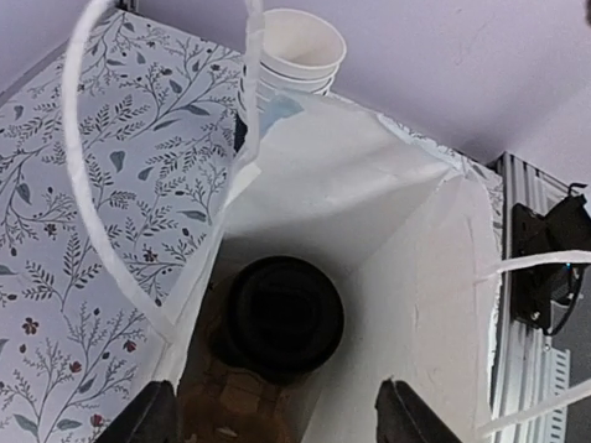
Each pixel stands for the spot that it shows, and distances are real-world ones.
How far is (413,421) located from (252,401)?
0.29 metres

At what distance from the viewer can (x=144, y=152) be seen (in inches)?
18.76

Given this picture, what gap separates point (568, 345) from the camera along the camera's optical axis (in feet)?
1.60

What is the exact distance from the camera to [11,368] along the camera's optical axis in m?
0.31

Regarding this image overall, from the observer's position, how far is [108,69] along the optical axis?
53.1cm

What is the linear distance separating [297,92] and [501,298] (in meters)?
0.43

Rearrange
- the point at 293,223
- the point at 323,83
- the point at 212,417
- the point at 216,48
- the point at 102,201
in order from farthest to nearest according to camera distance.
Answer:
1. the point at 216,48
2. the point at 102,201
3. the point at 323,83
4. the point at 212,417
5. the point at 293,223

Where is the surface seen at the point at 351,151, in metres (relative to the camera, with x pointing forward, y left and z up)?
(0.231, -0.031, 0.039)

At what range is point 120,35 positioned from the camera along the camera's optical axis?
57.8 cm

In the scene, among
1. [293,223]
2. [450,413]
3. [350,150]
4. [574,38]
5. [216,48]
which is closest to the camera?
[450,413]

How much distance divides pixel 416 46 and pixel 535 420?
21.32 inches

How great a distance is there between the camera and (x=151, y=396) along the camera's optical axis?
0.09 metres

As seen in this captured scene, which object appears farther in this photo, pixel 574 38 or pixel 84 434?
pixel 574 38

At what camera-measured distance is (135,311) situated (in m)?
0.38

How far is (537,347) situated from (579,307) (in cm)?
12.7

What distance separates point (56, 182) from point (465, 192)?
417mm

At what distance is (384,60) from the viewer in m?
0.62

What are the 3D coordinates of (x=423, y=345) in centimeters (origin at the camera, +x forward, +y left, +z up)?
(20.2, -6.4, -6.3)

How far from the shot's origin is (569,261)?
1.474 ft

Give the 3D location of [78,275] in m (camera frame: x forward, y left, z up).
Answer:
(0.379, 0.214, -0.057)

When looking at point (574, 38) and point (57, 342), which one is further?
point (574, 38)

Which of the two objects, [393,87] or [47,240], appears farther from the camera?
[393,87]

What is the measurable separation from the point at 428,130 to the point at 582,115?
0.897 ft
